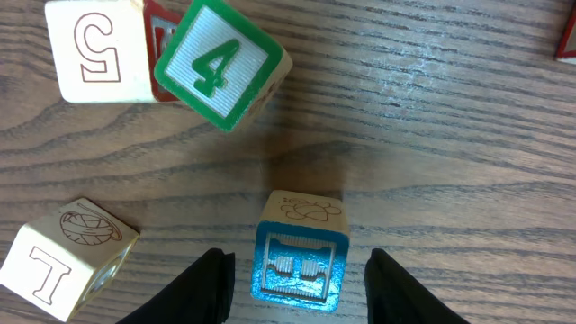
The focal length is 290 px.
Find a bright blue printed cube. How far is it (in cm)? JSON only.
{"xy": [302, 233], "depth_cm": 9.1}
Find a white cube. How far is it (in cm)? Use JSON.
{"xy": [73, 246], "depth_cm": 10.8}
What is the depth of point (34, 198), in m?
0.135
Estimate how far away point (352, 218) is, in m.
0.122
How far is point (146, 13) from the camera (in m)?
0.085
